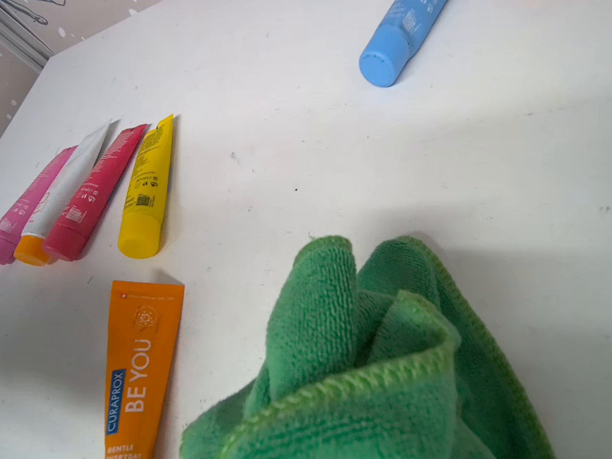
**Let me know the depth of the spot at pixel (171, 234).**
Roughly 24.7 centimetres.

**40 centimetres — is the spot at pixel (469, 28) closer than that to the camera?**
yes

**Would you say the spot at pixel (28, 131) or the crumpled green cloth near (376, 406) is farther from the camera?**
The spot at pixel (28, 131) is the farther one.

**The spot at pixel (146, 24) is it farther from camera than the spot at pixel (501, 142)?**
yes

